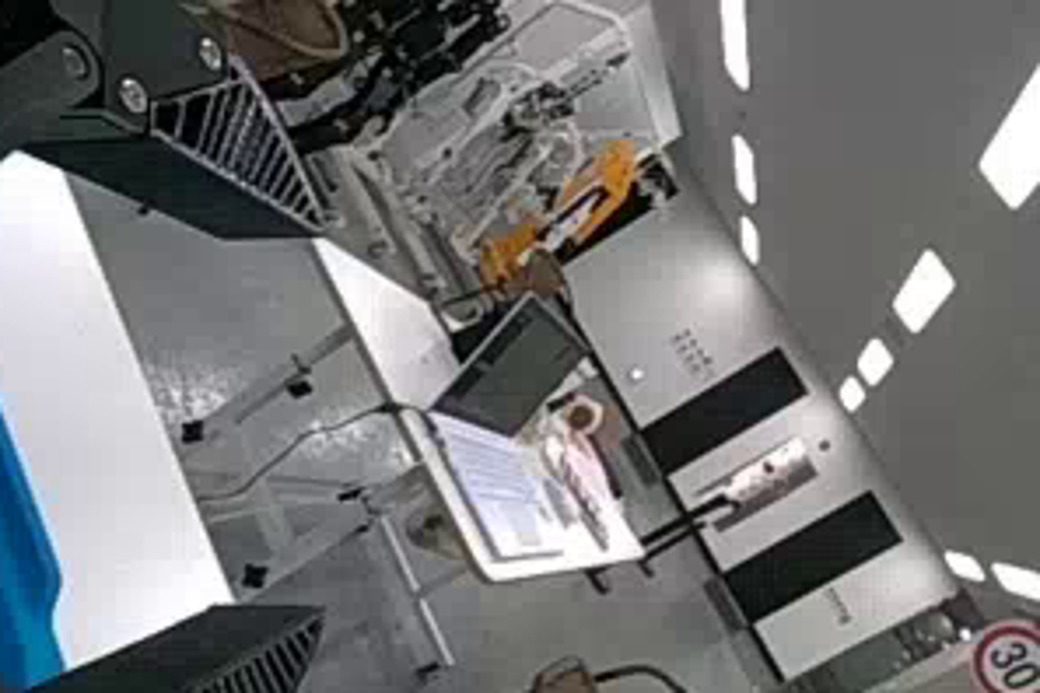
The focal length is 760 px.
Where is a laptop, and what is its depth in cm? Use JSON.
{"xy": [530, 355], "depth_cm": 124.3}
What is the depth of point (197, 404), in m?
1.949
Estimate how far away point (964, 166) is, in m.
3.657
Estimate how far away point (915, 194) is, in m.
4.298
